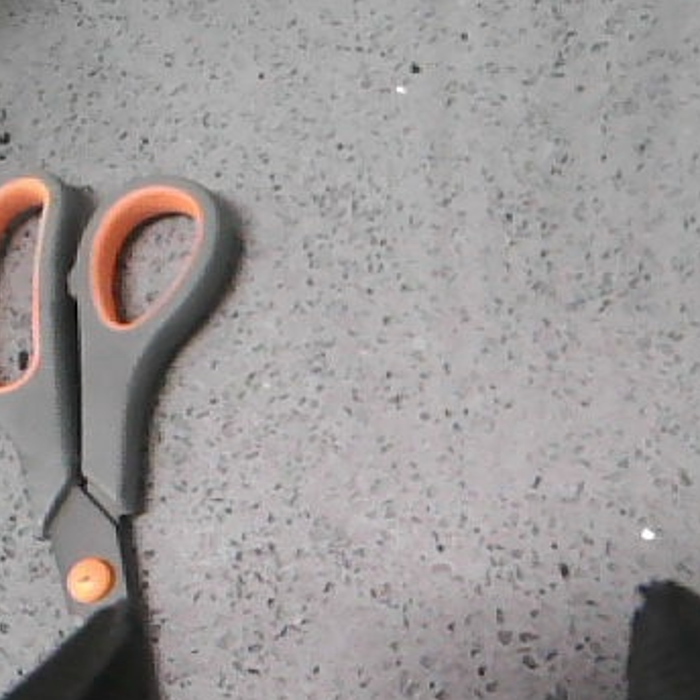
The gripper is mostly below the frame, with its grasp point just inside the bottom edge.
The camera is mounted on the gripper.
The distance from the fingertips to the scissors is 15.4 centimeters.
